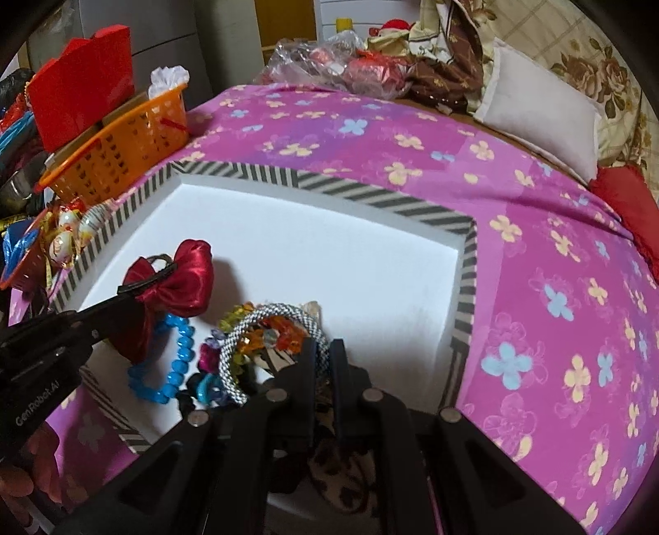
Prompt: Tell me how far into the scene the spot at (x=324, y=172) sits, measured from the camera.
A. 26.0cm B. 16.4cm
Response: A

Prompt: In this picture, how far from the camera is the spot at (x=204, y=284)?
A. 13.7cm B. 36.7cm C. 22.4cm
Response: A

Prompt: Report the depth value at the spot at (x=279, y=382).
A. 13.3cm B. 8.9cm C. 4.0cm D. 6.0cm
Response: B

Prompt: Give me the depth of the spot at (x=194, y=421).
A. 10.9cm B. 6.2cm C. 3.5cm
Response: B

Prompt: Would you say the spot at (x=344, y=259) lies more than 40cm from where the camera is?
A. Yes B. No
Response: B

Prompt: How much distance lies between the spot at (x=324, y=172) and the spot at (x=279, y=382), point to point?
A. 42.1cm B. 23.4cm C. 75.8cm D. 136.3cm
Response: B

